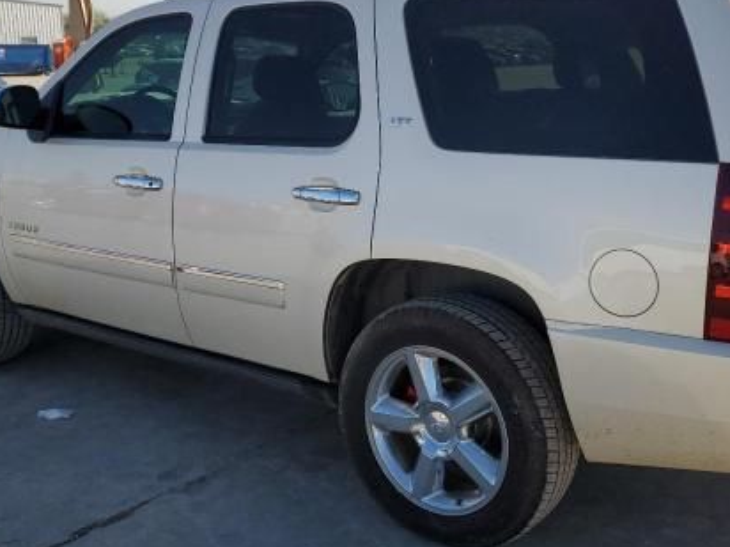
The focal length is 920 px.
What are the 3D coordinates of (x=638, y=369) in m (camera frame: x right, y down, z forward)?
(0.80, 0.28, 2.64)

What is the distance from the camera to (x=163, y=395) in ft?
15.2

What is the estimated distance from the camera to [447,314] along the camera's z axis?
9.80 ft

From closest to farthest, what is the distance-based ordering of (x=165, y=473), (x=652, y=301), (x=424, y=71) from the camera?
1. (x=652, y=301)
2. (x=424, y=71)
3. (x=165, y=473)

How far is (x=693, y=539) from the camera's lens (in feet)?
10.6

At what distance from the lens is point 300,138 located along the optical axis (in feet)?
11.3

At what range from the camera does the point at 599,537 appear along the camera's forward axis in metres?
3.25

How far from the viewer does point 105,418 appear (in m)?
4.35

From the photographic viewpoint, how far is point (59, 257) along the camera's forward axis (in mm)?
4310

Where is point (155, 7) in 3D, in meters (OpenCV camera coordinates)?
(-0.92, -1.16, 4.02)

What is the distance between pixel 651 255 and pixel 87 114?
2.75 m

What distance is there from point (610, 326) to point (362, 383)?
38.1 inches

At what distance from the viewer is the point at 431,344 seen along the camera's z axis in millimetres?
3032

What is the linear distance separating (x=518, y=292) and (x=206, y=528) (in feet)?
4.61

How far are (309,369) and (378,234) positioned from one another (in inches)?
27.7

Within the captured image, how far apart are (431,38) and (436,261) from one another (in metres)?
0.78

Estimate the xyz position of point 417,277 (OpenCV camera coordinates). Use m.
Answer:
(0.19, 0.01, 3.36)

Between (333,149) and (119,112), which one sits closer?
(333,149)

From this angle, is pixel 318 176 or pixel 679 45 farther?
pixel 318 176

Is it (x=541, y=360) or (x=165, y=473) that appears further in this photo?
(x=165, y=473)

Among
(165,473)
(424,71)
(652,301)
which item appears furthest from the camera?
(165,473)

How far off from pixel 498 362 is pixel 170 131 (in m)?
1.77

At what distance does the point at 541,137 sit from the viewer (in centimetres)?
282
